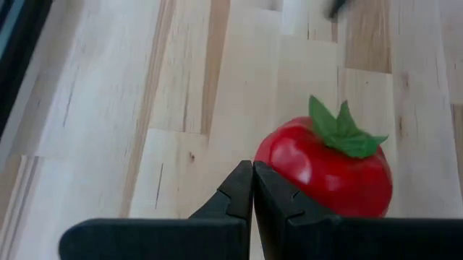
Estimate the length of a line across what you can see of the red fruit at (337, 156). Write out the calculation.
Actual size ≈ 5.4 cm
Opposite edges: (287, 122), (391, 193)
Size in the image = √((391 - 287)² + (193 - 122)²) = 126 px
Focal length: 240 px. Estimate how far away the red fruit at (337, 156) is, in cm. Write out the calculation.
Depth = focal length × actual size / size in the image = 240 × 5.4 / 126 = 10.3 cm
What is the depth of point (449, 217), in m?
0.157
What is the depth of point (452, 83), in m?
0.182
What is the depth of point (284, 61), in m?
0.180
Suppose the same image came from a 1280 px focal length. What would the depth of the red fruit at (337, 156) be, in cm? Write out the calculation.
Depth = focal length × actual size / size in the image = 1280 × 5.4 / 126 = 54.9 cm
